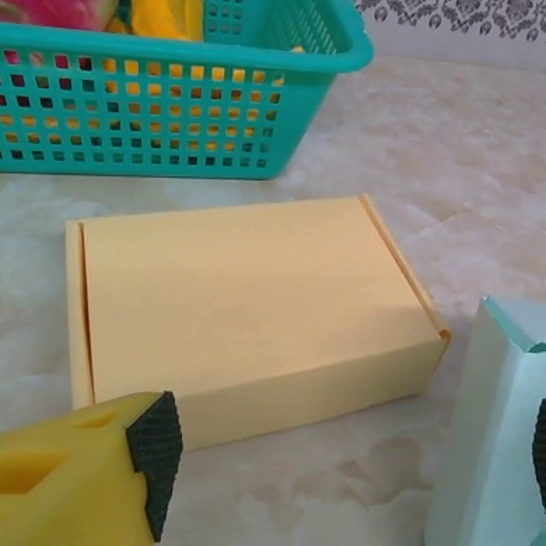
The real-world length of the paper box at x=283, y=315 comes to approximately 0.15 meters.
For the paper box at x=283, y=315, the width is 0.11 meters.
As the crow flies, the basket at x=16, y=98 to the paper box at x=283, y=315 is 0.18 meters.
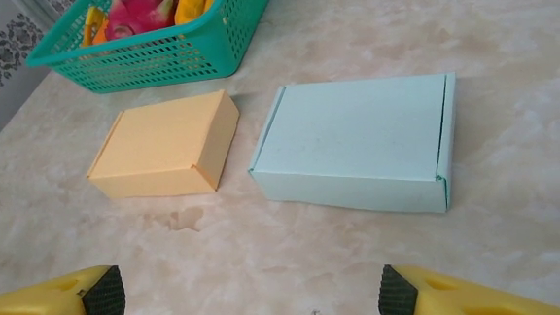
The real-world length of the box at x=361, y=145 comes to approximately 0.15 meters.
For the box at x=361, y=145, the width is 0.11 meters.
